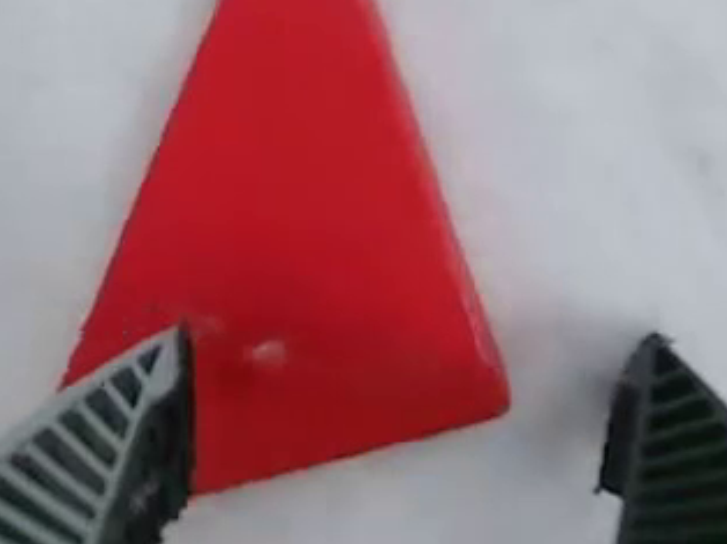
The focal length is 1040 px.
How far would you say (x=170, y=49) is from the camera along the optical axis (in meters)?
0.120

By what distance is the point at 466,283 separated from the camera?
0.118 m

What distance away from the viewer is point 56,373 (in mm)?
133

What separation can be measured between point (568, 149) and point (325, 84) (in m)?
0.028

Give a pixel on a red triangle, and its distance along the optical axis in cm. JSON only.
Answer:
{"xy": [302, 204], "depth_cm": 11.8}

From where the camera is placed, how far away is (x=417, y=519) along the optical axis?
132 millimetres

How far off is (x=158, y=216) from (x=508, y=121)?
42 mm

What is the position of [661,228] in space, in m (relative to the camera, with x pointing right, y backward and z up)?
(0.032, -0.118, 0.005)

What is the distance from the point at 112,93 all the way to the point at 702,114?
66mm

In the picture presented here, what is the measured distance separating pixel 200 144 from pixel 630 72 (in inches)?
1.88

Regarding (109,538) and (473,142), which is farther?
(473,142)

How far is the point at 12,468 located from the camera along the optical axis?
0.097 m

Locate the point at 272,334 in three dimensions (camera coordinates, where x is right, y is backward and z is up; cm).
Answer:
(-1.1, -12.2, -0.7)

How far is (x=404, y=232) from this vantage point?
0.381 ft

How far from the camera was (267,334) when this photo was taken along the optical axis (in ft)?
0.401

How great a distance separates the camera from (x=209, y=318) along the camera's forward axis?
12.3 centimetres

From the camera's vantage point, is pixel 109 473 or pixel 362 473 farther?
pixel 362 473
